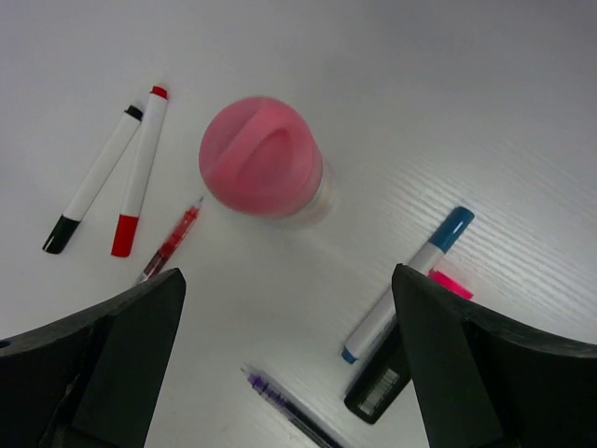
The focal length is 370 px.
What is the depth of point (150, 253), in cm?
26.3
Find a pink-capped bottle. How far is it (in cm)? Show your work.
Pixel: (264, 168)
Edge pixels: (212, 193), (315, 142)
Size in the image = sqrt((315 - 212)^2 + (193 - 142)^2) = 115 px
Real size: about 4.0 cm
Depth = focal length * real size / size in the image = 370 * 4.0 / 115 = 12.9 cm
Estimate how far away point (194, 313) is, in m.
0.258
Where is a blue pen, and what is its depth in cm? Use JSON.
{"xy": [376, 322], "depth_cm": 23.8}
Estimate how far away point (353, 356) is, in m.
0.238
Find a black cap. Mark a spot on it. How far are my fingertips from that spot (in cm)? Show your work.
Where the fingertips would meet: at (287, 274), depth: about 14.9 cm
Black cap: at (65, 228), depth: about 26.3 cm
Ahead = object depth - fingertip depth = 26.3 - 14.9 = 11.4 cm
Right of the fingertips: about -16.4 cm
Down from the fingertips: about -1.8 cm
Distance = sqrt(ahead^2 + right^2 + down^2) = sqrt(11.4^2 + (-16.4)^2 + (-1.8)^2) = 20.1 cm
